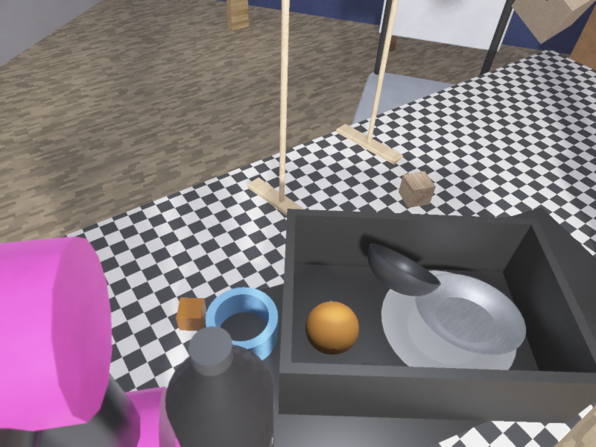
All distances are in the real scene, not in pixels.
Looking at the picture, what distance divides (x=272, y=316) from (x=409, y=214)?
255mm

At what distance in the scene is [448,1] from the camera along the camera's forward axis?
1509mm

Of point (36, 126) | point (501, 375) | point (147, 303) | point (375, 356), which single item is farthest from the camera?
point (36, 126)

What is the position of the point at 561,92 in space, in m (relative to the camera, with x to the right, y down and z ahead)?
(0.693, -0.344, 1.193)

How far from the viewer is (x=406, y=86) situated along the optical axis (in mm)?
1692

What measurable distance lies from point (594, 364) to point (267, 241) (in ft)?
1.634

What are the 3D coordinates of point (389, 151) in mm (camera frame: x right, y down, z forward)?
(195, -154, 968)

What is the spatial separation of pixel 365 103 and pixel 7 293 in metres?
1.523

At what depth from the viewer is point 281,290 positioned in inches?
28.56

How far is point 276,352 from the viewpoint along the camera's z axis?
25.64 inches

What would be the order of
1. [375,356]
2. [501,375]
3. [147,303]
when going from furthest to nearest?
[147,303] → [375,356] → [501,375]

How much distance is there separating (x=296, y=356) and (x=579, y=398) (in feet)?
1.159

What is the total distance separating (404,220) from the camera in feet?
2.225

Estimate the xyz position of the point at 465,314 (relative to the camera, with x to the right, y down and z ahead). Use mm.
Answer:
(250, 137, 678)

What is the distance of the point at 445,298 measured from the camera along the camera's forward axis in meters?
0.702

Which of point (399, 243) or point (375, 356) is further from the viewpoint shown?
point (399, 243)

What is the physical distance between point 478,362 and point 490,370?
0.134 metres

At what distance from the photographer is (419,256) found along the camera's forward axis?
2.426 ft

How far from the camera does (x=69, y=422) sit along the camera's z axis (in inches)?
8.31

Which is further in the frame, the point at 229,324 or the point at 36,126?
the point at 36,126

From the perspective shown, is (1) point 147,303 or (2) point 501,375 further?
(1) point 147,303

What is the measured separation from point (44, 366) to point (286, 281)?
413 millimetres

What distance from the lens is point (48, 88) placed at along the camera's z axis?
7.981 ft
